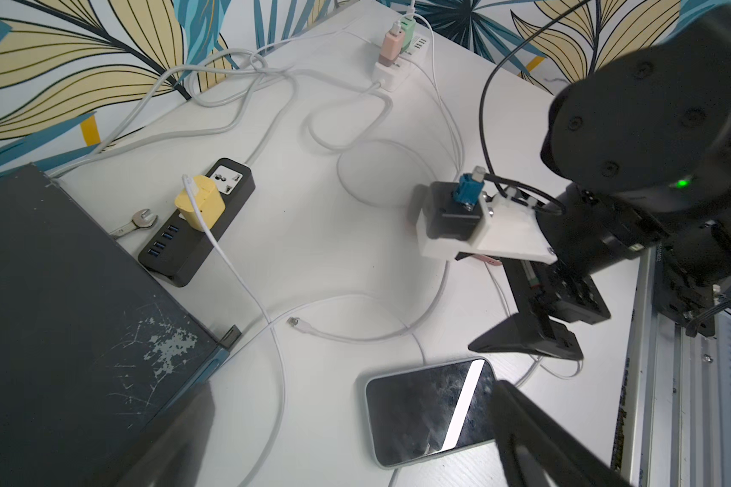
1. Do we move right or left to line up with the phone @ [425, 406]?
right
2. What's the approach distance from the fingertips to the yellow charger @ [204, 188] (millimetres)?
around 231 millimetres
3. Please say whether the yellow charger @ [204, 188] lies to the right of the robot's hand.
nope
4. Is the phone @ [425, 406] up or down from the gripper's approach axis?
down
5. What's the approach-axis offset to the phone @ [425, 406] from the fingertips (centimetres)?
around 12.2 centimetres
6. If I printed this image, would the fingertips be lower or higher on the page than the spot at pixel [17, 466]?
higher
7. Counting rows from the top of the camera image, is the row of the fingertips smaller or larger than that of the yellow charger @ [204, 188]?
larger
